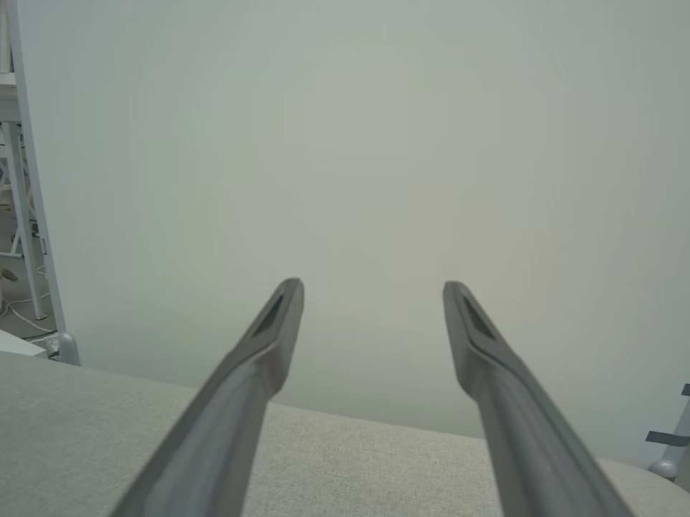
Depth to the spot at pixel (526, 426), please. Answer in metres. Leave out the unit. 0.063
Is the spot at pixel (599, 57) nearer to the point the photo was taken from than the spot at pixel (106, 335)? Yes.
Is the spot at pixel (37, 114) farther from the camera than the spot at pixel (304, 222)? Yes.
